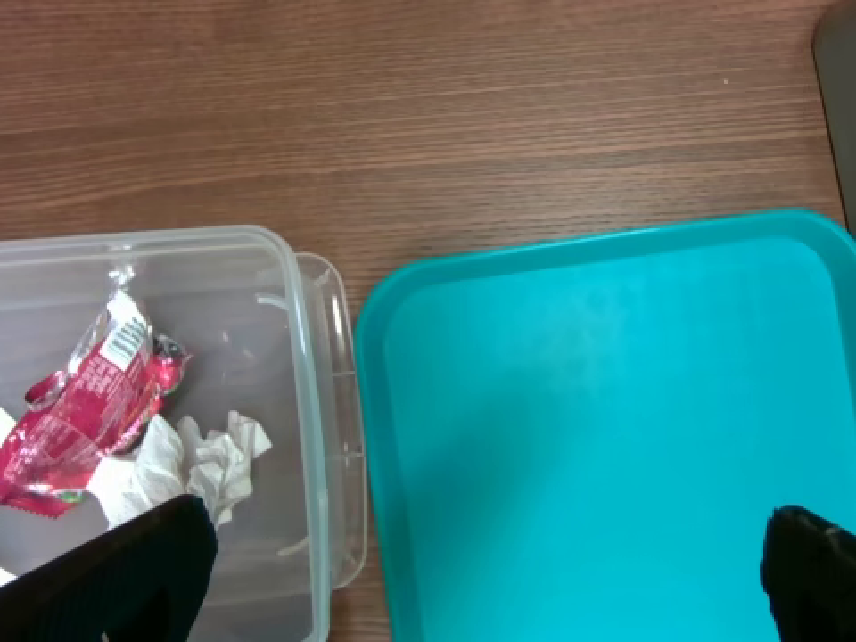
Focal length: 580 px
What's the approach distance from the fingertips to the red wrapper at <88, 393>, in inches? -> About 7.1 inches along the axis.
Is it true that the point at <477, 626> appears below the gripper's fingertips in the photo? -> Yes.
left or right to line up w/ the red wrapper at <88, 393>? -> Confirmed: left.
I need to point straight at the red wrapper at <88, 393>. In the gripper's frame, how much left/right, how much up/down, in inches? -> Move 8.2 inches left and 3.7 inches down.
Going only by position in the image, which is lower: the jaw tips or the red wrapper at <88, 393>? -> The jaw tips are lower in the image.
